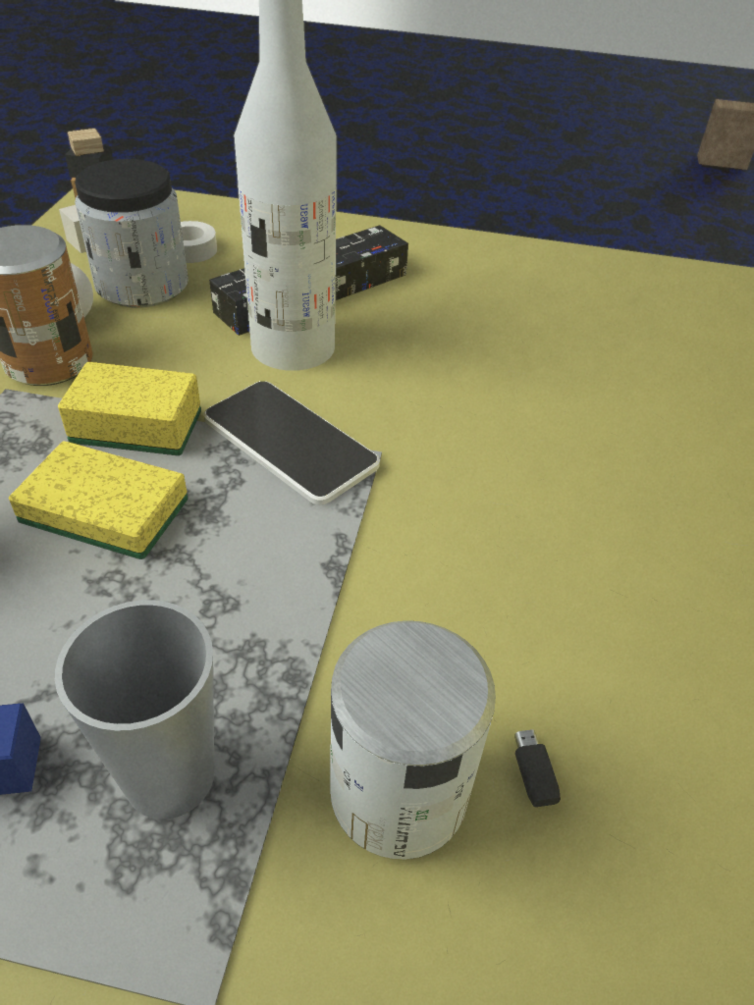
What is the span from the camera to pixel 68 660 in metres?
0.36

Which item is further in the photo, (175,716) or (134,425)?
(134,425)

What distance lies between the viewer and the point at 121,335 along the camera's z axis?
2.391 ft

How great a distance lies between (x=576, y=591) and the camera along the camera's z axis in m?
0.54

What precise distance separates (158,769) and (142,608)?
0.07 meters

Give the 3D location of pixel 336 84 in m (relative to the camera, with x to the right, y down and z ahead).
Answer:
(-0.190, -1.946, 3.721)

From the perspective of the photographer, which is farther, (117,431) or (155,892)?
(117,431)

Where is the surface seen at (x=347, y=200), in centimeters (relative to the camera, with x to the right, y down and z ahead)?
(-10.7, -108.3, 286.6)

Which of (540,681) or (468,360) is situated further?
(468,360)

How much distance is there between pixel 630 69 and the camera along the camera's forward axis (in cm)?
408.0

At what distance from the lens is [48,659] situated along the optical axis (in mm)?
481

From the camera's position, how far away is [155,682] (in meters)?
0.41

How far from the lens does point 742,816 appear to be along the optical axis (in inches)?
17.07

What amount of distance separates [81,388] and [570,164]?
3039mm

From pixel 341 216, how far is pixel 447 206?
6.910 feet

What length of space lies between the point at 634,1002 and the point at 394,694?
0.18 meters

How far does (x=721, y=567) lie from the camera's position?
22.06 inches
